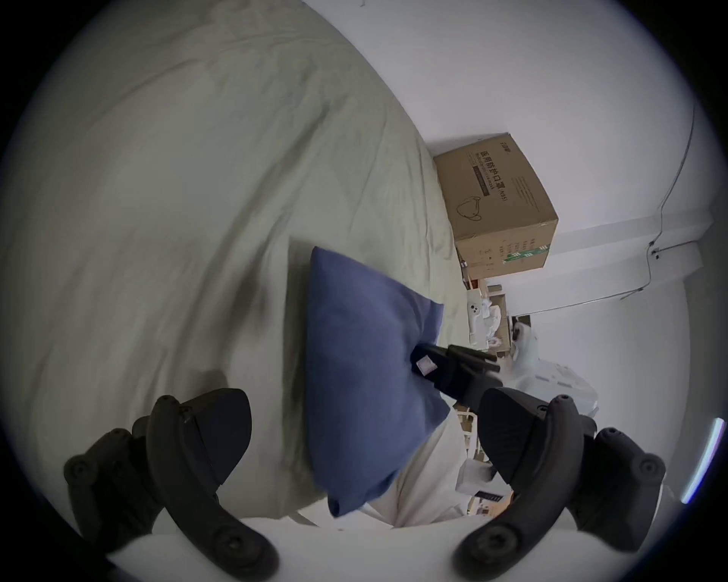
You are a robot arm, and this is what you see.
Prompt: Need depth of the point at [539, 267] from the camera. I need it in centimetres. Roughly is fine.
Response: 100 cm.

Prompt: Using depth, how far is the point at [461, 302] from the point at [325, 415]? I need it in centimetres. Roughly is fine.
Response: 70 cm.

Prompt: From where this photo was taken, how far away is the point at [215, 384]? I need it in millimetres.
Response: 87 mm.

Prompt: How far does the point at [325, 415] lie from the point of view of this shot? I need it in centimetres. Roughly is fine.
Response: 13 cm.

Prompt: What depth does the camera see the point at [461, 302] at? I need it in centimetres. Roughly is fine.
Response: 72 cm.

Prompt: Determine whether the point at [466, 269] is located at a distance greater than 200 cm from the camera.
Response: No.

